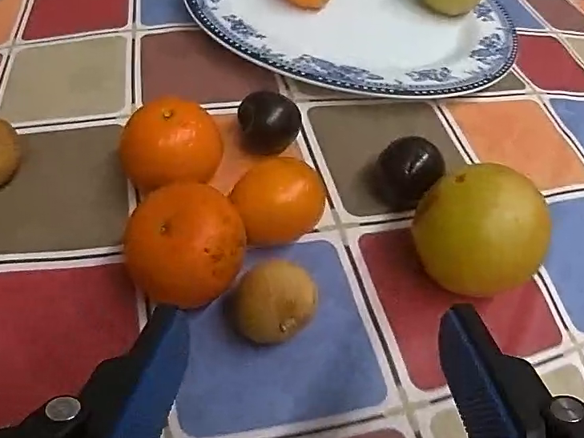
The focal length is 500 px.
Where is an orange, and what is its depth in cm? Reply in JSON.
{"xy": [184, 236], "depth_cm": 14.3}
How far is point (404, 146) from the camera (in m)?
0.196
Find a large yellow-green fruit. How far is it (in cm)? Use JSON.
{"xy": [482, 226], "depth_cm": 15.1}
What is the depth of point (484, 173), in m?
0.160
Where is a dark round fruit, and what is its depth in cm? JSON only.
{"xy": [268, 121], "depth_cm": 19.9}
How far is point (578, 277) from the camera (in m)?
0.191
